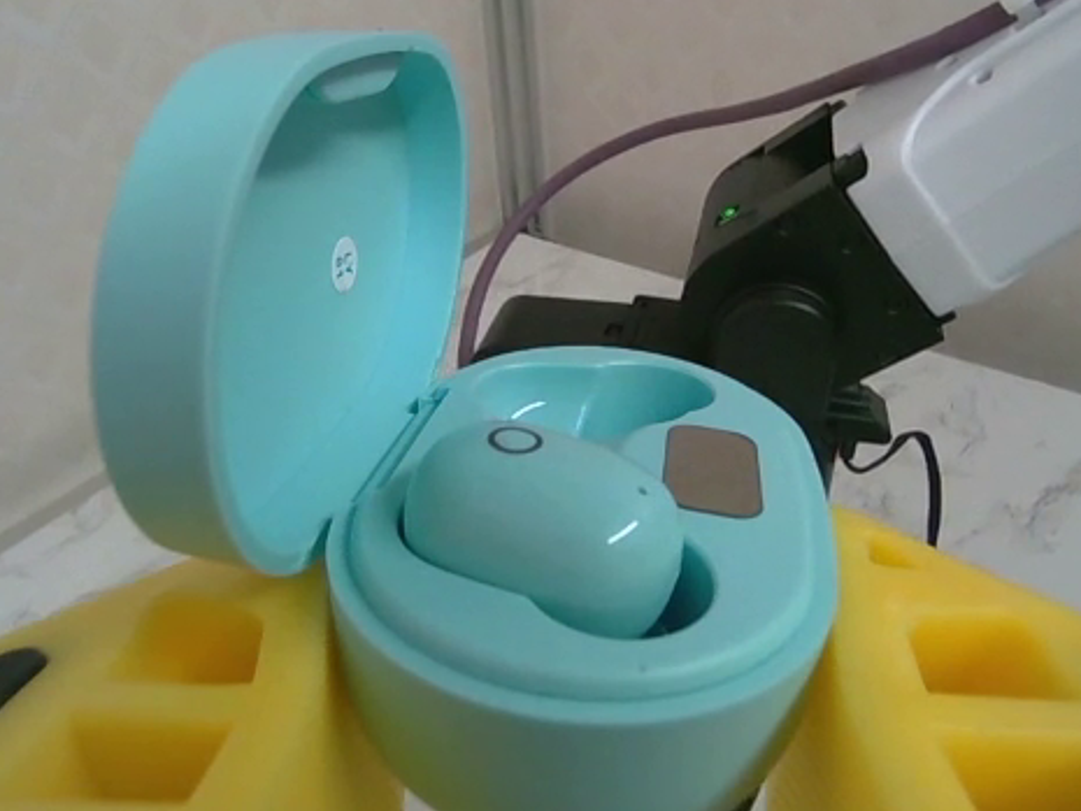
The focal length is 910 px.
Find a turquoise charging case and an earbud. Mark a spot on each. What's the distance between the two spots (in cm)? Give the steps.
Turquoise charging case: pixel (280, 273), depth ≈ 7.6 cm
Earbud: pixel (547, 517), depth ≈ 6.3 cm
Offset in the image plane ≈ 2.8 cm
Depth offset = 7.6 − 6.3 = 1.3 cm
Distance = √(offset in the image plane² + depth offset²) = √(2.8² + 1.3²) = 3.1 cm
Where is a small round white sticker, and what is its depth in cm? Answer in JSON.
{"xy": [345, 256], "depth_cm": 8.8}
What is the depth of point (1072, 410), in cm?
61.7
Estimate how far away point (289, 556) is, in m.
0.066
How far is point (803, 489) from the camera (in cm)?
7.8
